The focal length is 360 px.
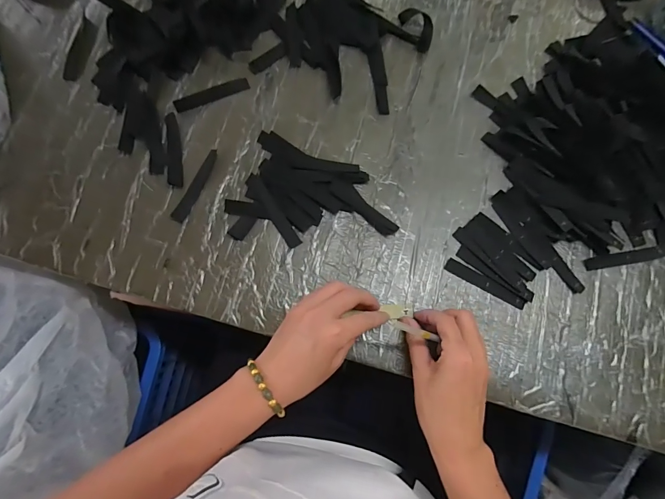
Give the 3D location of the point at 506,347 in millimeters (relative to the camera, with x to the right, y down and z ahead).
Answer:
(182, 103, 377)

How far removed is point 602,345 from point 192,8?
0.606 metres

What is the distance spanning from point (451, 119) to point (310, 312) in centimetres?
29.5

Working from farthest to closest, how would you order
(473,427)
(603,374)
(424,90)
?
(424,90) > (603,374) > (473,427)

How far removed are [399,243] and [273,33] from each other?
1.017 feet

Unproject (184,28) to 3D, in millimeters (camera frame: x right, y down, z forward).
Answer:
(-178, -266, 433)

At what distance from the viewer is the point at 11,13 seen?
446 millimetres

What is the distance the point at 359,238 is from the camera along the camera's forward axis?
1.324 ft

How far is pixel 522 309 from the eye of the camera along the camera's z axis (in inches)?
15.23

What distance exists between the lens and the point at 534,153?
0.410 meters

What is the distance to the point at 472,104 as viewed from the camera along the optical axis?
444mm

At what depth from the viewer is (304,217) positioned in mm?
405

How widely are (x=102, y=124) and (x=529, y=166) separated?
0.498m

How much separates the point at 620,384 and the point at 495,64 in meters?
0.395

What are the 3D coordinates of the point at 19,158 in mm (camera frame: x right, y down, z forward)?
(-360, -105, 415)

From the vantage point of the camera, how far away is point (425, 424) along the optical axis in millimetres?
322

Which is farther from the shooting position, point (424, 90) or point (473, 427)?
point (424, 90)

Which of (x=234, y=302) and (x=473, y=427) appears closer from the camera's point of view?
(x=473, y=427)

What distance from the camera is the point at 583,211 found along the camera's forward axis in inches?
15.59

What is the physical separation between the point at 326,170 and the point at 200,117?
16.7 centimetres

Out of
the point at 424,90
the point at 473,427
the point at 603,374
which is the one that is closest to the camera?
the point at 473,427

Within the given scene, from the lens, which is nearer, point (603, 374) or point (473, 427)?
point (473, 427)

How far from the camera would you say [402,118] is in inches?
17.31
